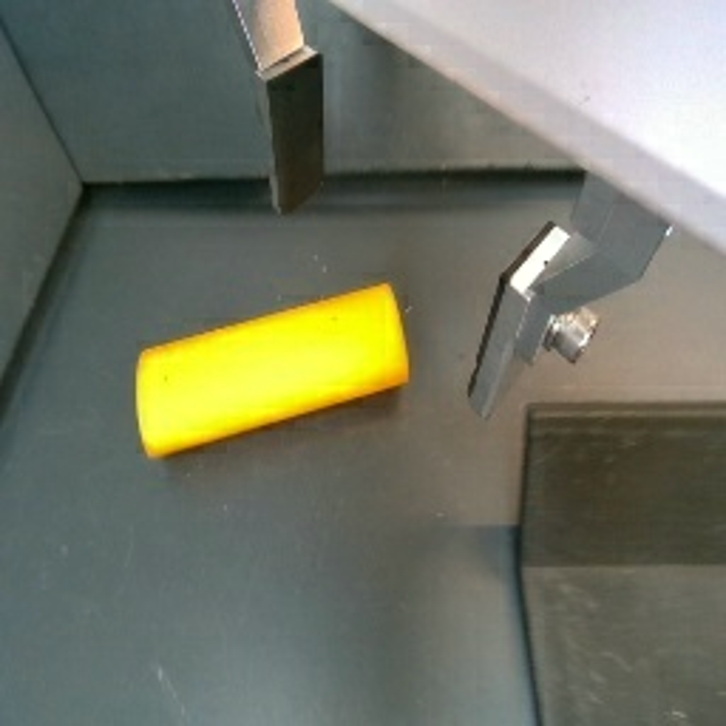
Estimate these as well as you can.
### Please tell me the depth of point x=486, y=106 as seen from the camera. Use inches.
8.7 in

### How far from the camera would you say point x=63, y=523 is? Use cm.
16.4 cm

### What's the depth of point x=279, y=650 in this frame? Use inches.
5.6 in

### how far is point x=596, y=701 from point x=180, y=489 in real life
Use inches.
5.8 in

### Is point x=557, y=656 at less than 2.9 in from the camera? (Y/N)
N

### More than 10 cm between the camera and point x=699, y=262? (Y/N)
Y

